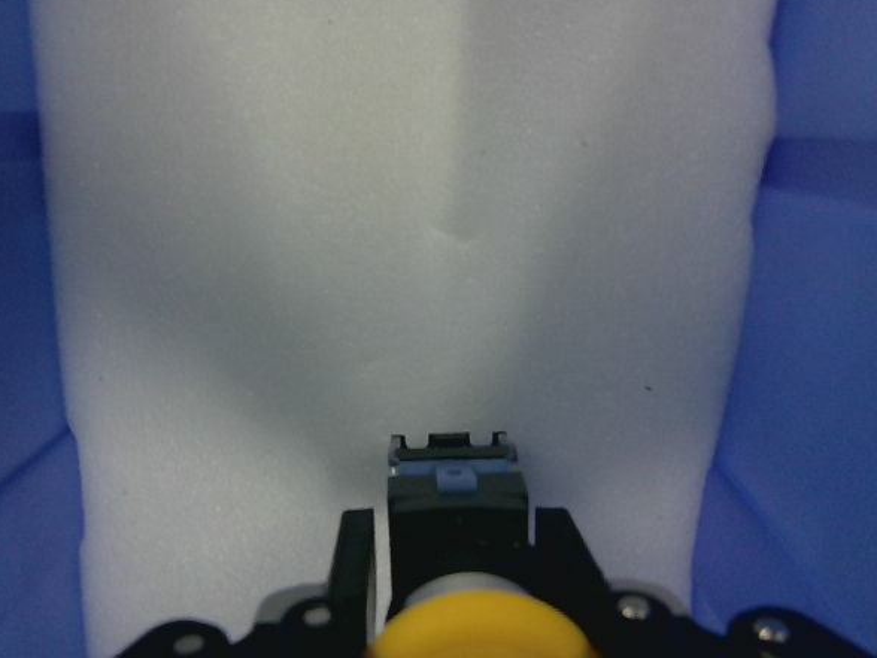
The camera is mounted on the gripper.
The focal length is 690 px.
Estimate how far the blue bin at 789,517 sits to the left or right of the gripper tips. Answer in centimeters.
right: 7.2 cm
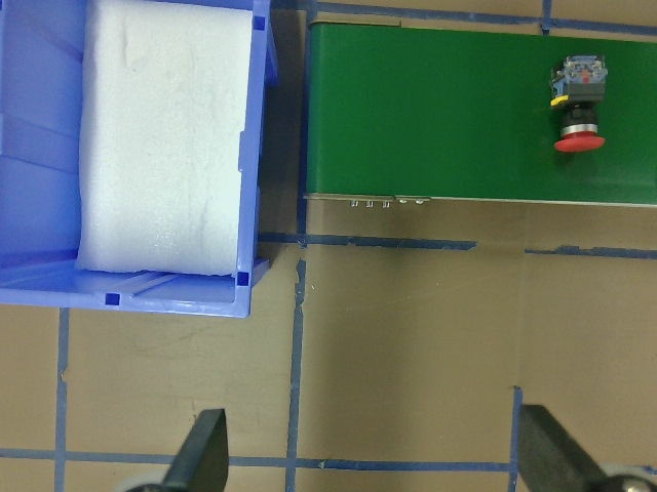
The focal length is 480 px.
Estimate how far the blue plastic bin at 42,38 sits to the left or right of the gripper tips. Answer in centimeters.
left: 25.1 cm
